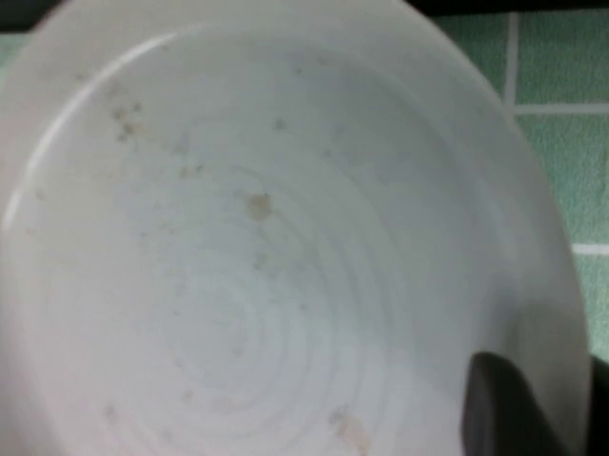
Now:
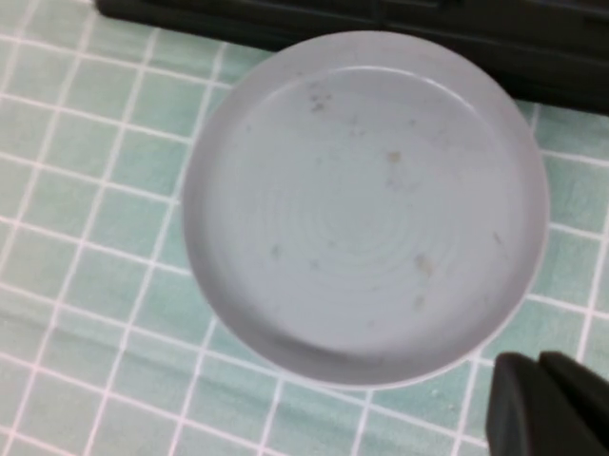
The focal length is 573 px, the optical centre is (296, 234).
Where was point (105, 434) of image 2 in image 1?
out of view
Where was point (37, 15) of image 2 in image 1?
out of view
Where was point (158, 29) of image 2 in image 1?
out of view
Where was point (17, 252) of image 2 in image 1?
out of view
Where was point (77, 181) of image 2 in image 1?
out of view
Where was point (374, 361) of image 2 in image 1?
out of view
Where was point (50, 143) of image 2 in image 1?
out of view
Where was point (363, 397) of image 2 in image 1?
out of view
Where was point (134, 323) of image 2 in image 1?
out of view
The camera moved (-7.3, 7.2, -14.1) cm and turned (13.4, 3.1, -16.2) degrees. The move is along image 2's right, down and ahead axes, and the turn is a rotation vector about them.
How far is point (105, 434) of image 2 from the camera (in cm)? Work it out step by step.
Match in image 1: out of view, so can't triangulate
Estimated depth ≈ 34.0 cm
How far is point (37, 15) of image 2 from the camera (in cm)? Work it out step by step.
Match in image 1: out of view, so can't triangulate
Estimated depth ≈ 40.5 cm
